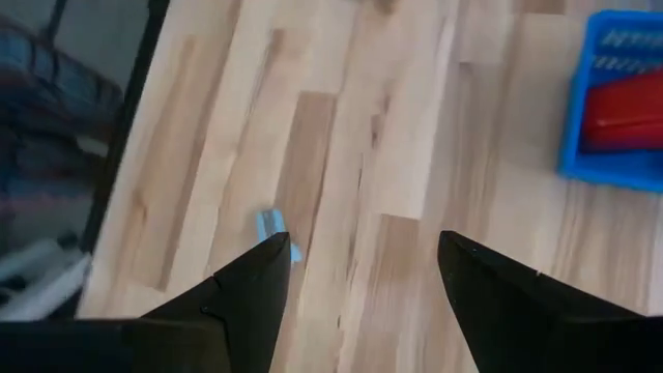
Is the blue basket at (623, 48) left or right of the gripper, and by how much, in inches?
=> right 7.4 in
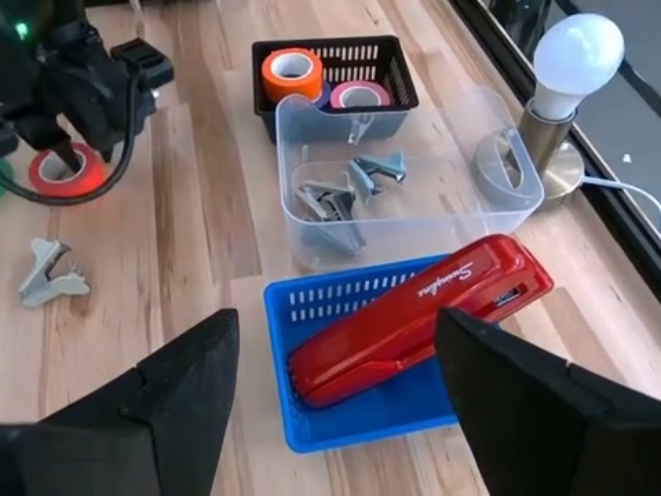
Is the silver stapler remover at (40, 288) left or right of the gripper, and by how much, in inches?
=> left 8.8 in
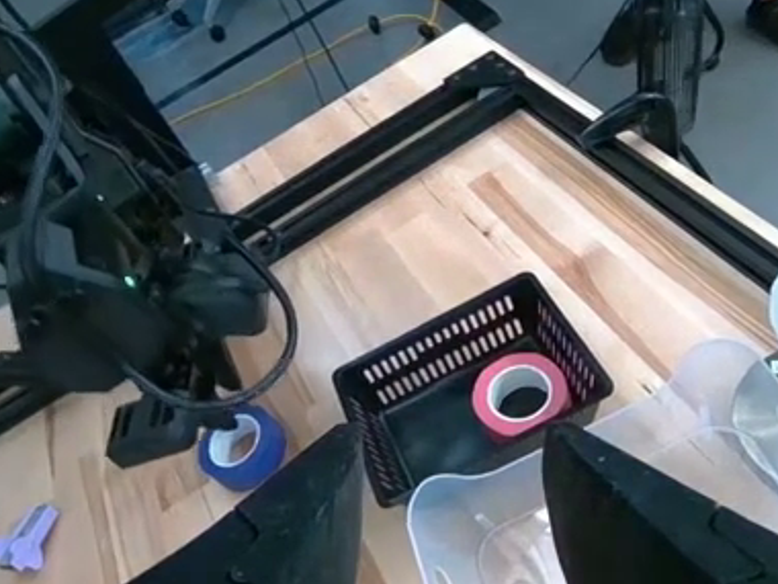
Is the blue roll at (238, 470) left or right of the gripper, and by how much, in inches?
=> left 5.1 in
